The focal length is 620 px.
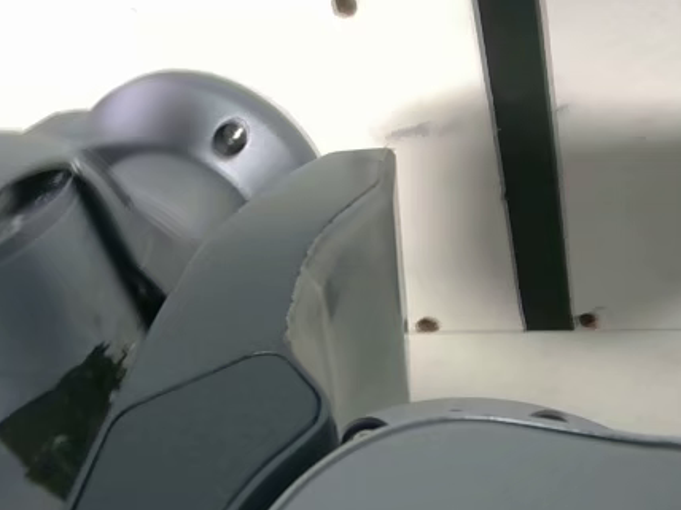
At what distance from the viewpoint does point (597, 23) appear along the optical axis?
0.578 feet

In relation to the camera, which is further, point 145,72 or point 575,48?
point 145,72

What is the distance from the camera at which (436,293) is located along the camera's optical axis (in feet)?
0.83

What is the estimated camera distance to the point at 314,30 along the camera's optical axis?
0.20 meters

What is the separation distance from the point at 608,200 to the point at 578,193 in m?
0.01

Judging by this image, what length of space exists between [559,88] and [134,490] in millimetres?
173

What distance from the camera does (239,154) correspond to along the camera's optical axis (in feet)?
0.72

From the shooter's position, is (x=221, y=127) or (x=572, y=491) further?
(x=221, y=127)

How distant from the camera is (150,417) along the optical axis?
72mm

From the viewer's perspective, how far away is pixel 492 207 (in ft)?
0.73

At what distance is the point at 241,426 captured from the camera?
0.224 ft

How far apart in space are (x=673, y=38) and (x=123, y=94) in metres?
0.18

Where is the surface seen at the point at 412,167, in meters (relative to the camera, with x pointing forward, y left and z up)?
(0.222, -0.026, 0.032)

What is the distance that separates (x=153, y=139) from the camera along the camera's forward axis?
0.722 feet

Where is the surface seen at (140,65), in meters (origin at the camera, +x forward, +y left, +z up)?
(0.229, 0.073, 0.070)

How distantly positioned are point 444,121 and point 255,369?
154 mm

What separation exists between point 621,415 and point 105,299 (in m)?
0.21

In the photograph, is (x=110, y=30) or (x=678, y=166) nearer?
(x=678, y=166)

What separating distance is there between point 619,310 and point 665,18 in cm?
11.1

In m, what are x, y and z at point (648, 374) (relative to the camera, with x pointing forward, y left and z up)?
(0.247, -0.126, -0.049)

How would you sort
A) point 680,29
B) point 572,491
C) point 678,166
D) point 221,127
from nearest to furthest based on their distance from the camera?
point 572,491
point 680,29
point 678,166
point 221,127

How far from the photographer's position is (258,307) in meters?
0.08

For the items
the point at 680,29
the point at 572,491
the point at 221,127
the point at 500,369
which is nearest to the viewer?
the point at 572,491
